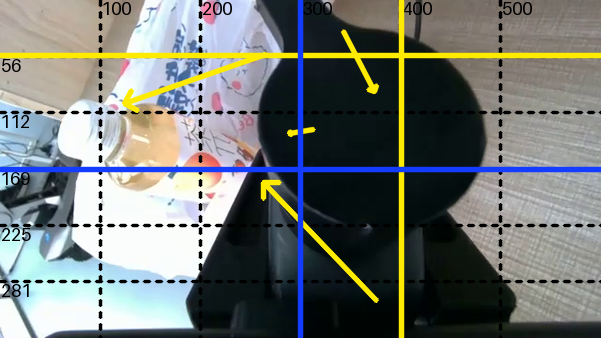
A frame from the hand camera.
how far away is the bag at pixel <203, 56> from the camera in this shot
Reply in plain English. It's roughly 0.366 m from the lens.
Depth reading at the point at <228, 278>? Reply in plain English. It's 0.075 m away.
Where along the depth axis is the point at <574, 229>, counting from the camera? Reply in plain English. Looks like 0.190 m.
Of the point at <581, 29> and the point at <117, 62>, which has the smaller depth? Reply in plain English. The point at <581, 29> is closer to the camera.
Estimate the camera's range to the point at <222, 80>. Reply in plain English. Approximately 0.365 m.
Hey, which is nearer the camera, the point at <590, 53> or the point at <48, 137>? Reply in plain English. The point at <590, 53> is nearer.
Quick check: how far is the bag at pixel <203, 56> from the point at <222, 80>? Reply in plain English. Close to 0.037 m.
